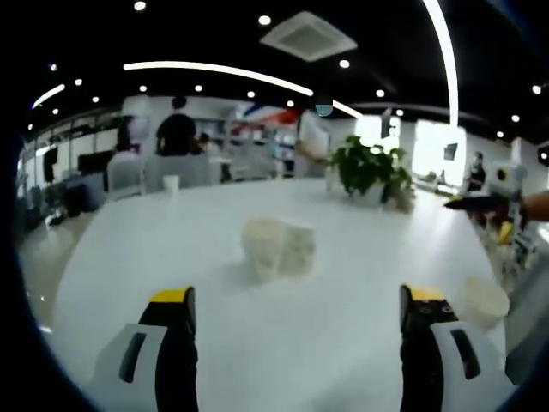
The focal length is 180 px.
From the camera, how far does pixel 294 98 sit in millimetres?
5590

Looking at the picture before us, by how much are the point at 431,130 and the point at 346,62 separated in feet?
11.771

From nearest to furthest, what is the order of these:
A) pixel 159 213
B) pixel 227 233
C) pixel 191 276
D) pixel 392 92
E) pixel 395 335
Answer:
pixel 395 335
pixel 191 276
pixel 227 233
pixel 159 213
pixel 392 92

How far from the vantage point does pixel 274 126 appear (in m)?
5.547

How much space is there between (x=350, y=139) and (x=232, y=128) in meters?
4.827

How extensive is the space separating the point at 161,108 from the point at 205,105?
1.256m

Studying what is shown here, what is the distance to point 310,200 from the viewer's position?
0.776 metres

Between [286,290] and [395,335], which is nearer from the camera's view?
[395,335]

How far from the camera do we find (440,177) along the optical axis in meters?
2.166

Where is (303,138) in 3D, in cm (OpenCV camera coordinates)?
(8.2, -59.5, 144.1)

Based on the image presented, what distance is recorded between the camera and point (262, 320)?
7.90 inches

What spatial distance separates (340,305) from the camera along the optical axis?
23.4 cm

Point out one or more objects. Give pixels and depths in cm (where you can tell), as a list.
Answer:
- round white table (171, 257): 29.3 cm
- potted plant (369, 167): 66.8 cm
- single cup (485, 300)

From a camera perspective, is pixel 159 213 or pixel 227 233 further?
pixel 159 213

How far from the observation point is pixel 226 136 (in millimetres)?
4603

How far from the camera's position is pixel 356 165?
2.290 feet

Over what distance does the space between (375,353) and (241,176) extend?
2.708 meters

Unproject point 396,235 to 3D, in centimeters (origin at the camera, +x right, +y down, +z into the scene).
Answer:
(31.1, 7.6, 48.6)
